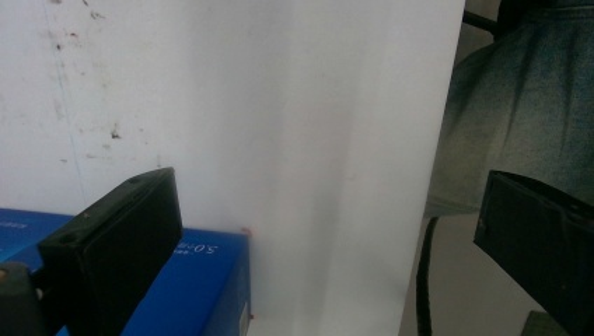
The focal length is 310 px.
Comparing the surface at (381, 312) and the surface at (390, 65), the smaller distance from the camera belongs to the surface at (390, 65).
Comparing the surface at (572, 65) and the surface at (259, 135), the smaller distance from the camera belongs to the surface at (259, 135).
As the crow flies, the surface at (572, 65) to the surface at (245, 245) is 35.6 centimetres.
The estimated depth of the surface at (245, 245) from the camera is 25.7 centimetres.
